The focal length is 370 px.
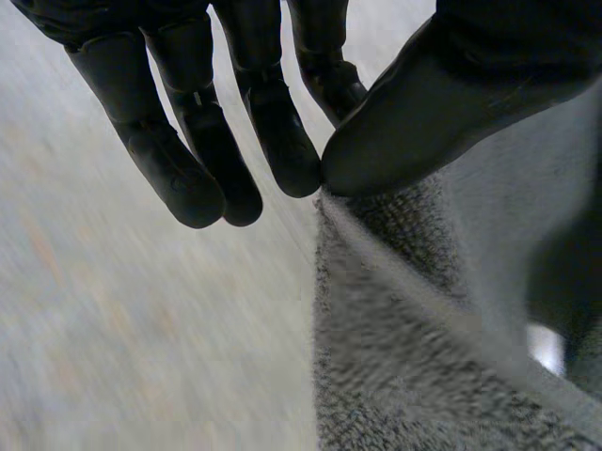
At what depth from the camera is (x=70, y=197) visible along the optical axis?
57.6cm

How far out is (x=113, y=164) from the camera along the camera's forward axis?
1.966 feet

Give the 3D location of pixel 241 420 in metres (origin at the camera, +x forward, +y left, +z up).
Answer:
(0.542, 0.090, -0.284)

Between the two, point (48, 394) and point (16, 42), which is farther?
point (16, 42)

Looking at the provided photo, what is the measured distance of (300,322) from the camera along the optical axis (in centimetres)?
59.1

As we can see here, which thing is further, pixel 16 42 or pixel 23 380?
pixel 16 42

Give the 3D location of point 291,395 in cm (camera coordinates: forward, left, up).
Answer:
(56.3, 1.6, -25.5)

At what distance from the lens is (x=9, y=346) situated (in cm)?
51.5

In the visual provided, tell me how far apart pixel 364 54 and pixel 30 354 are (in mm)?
765

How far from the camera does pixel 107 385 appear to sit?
0.523 m

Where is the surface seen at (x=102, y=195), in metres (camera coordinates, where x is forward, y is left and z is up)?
(0.586, 0.319, 0.052)

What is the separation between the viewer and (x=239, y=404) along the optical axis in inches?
21.54

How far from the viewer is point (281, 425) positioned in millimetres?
550

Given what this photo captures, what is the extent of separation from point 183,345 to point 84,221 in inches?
9.78

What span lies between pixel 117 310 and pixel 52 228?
163mm

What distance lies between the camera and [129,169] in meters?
0.600

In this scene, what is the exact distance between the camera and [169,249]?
583mm

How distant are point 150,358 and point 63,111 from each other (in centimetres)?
42.8

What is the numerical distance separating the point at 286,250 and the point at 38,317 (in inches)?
14.85

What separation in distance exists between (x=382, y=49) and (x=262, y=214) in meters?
0.428
